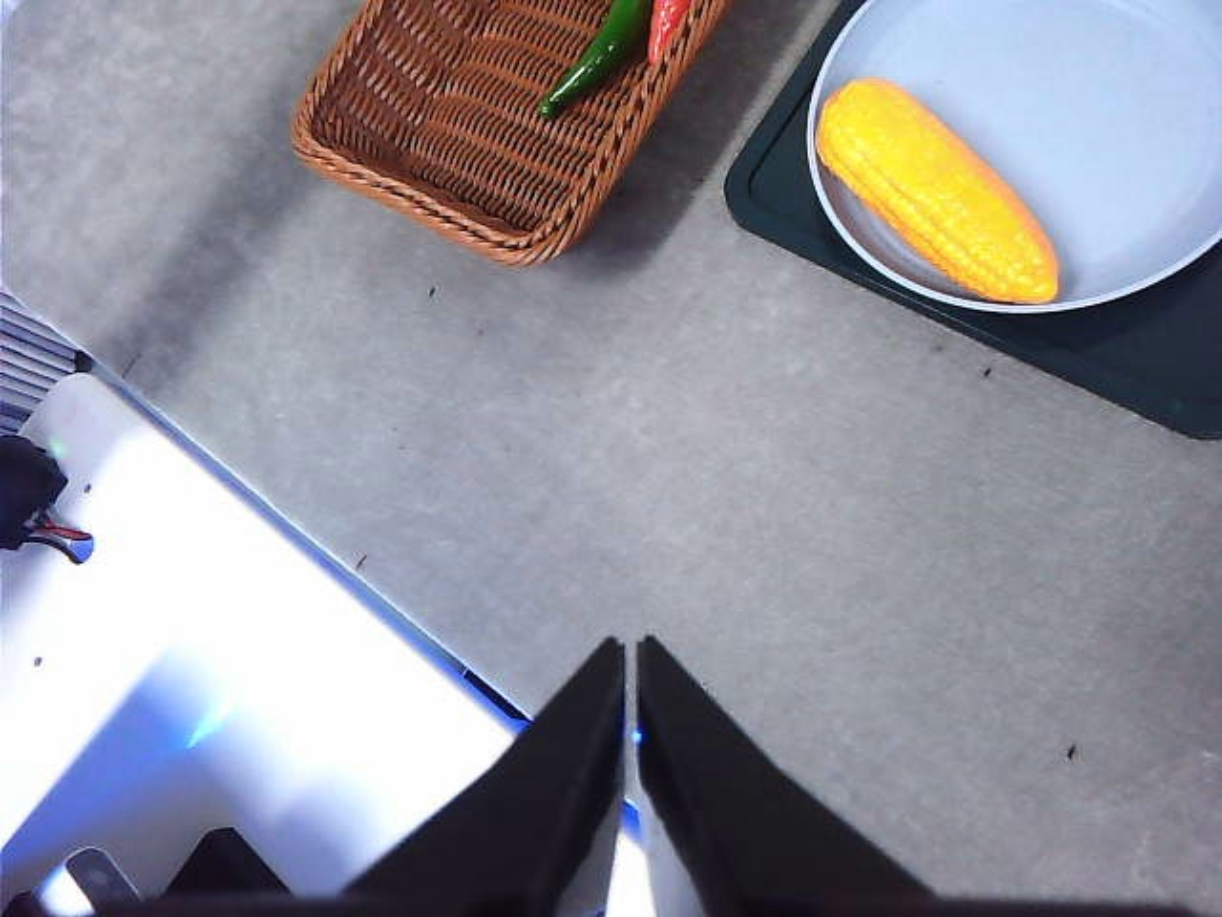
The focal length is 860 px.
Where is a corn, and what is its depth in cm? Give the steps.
Position in the image: (888, 148)
Edge pixels: (831, 96), (1051, 299)
Size in pixels = sqrt((1051 - 831)^2 + (299 - 96)^2) = 299 px
Real size: about 13.4 cm
Distance from the camera = focal length * real size / size in pixels = 860 * 13.4 / 299 = 38.5 cm
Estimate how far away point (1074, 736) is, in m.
0.347
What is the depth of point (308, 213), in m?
0.541
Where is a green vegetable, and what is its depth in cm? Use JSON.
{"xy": [608, 58], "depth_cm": 46.4}
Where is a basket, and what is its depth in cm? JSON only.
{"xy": [417, 115], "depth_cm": 51.9}
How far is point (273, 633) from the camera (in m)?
0.463
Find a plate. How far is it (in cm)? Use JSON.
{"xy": [1089, 100], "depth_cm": 40.5}
